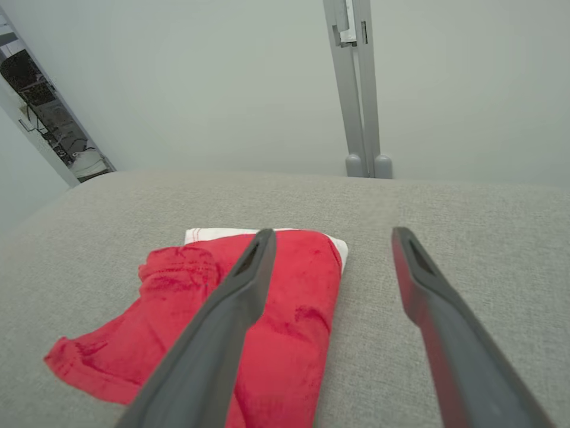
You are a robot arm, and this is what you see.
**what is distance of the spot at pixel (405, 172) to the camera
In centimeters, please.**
approx. 64.5 centimeters

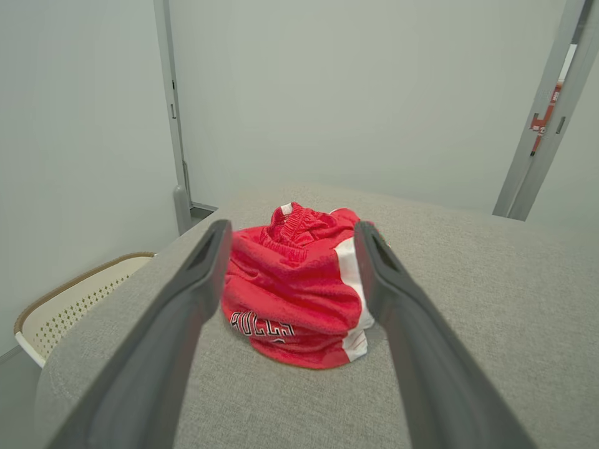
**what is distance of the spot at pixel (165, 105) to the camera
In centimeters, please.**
approx. 73.3 centimeters

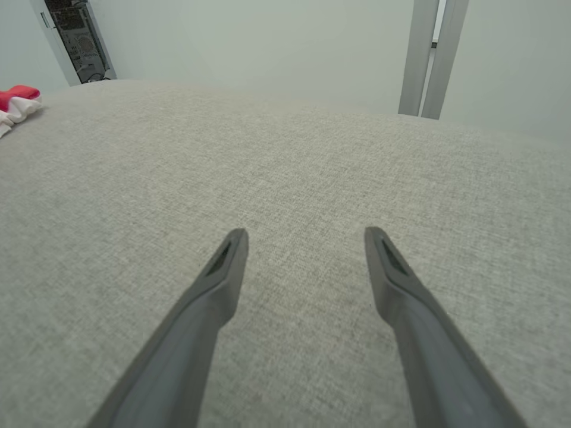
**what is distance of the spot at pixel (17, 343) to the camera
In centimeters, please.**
approx. 10.8 centimeters

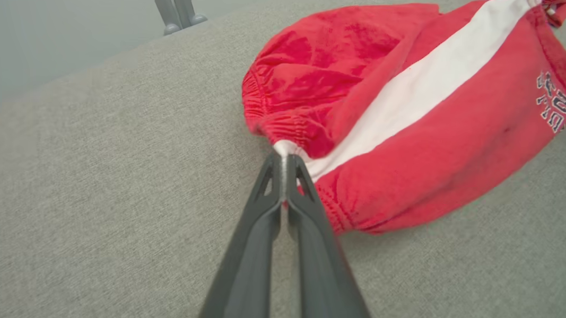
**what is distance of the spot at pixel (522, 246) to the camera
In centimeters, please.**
approx. 18.1 centimeters

